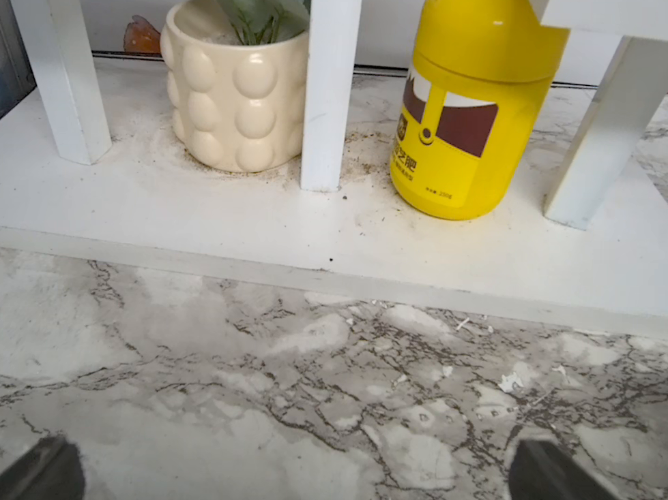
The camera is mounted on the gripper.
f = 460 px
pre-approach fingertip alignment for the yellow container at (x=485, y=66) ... 0.091 metres to the right, then 0.043 metres up
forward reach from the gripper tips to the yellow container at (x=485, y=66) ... 0.157 metres
